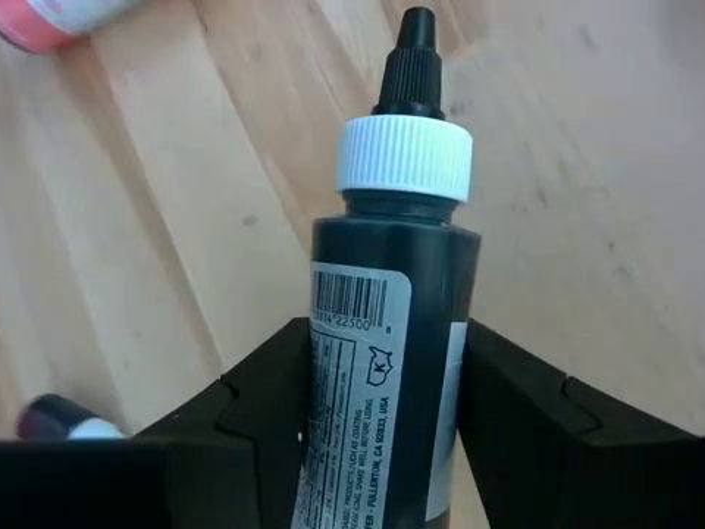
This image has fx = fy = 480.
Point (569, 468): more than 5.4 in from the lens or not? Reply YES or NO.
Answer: NO
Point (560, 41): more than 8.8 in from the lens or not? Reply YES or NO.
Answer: NO
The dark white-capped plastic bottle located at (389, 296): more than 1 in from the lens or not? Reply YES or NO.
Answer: YES
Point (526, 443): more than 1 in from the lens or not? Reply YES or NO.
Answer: YES
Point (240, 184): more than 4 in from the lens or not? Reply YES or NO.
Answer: YES
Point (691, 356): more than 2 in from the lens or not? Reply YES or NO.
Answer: YES
